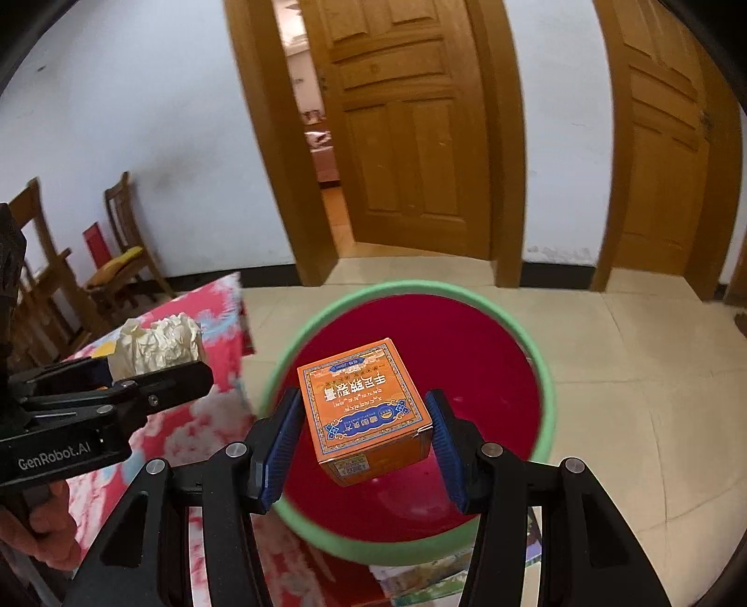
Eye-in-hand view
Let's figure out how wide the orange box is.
4.4 centimeters
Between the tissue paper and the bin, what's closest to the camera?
The tissue paper
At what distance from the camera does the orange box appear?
10.7 centimeters
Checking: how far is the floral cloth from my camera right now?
19.3 centimeters
